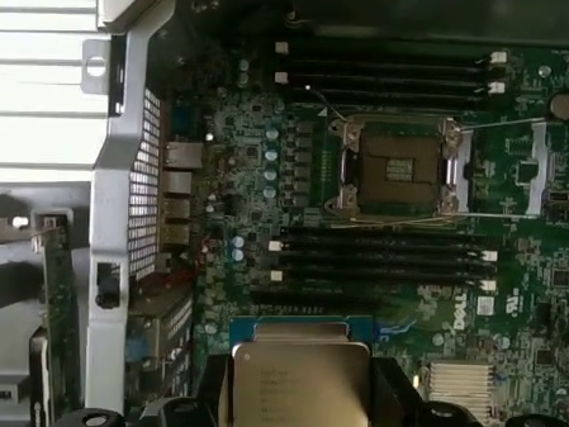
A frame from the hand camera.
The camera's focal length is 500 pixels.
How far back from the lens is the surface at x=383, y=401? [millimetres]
The surface at x=383, y=401 sits about 127 mm away.
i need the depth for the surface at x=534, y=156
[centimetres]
Somewhere near 31.6 cm.
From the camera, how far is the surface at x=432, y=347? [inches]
Estimated at 14.4 in.
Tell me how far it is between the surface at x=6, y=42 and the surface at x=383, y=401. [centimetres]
approx 39.1 cm
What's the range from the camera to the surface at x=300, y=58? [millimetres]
It's roughly 355 mm from the lens.
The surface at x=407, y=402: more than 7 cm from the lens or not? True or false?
true
